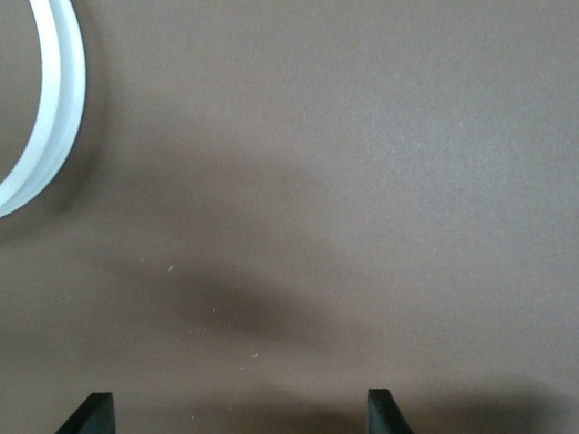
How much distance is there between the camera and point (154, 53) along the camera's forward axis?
0.197 metres

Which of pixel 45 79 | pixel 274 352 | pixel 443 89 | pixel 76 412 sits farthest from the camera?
pixel 274 352

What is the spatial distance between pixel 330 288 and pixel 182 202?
0.085 metres

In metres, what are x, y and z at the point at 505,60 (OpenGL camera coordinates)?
(0.096, 0.070, -0.198)

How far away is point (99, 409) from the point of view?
0.434 ft

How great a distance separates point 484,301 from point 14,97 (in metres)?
0.249

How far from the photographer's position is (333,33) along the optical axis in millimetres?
196

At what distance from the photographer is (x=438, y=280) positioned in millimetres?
214

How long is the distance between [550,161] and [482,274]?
6.1 centimetres

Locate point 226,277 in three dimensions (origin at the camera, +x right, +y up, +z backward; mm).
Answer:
(-32, -31, -214)

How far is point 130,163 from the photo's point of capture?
205 mm

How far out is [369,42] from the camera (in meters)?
0.197

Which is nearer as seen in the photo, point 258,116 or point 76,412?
point 76,412

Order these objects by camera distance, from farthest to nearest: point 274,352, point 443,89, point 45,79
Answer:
point 274,352
point 443,89
point 45,79

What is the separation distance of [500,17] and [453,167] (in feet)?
0.221

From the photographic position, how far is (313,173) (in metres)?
0.206

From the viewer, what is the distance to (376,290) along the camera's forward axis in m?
0.215

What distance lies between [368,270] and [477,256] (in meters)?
0.054

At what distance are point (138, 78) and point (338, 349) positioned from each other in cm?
16.5

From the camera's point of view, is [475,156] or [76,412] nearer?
[76,412]

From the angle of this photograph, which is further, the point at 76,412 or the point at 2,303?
the point at 2,303

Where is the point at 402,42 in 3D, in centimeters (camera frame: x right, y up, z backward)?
(5.0, 7.8, -19.7)

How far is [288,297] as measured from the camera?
21.6 cm
